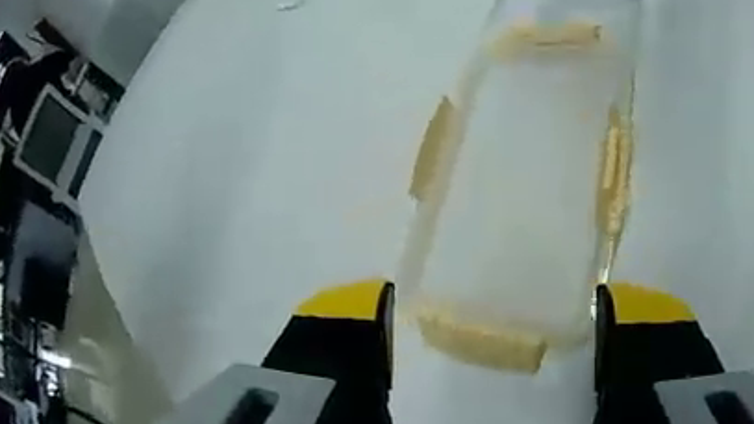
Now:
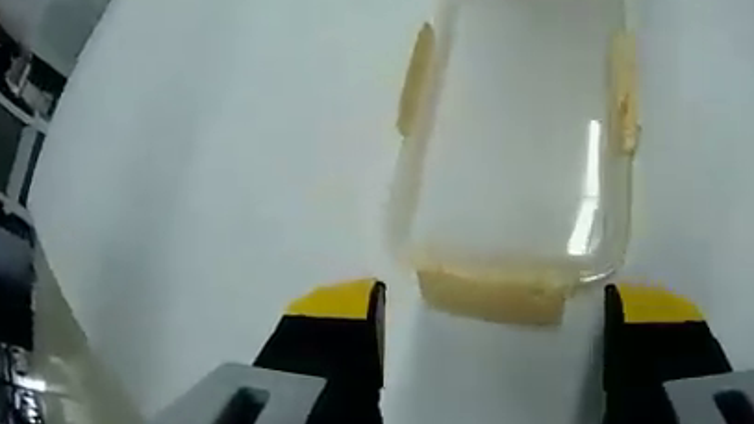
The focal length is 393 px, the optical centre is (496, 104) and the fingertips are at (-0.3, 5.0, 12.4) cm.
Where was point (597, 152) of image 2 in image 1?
[586, 231]
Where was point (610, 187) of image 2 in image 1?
[593, 266]
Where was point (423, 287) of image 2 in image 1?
[424, 333]
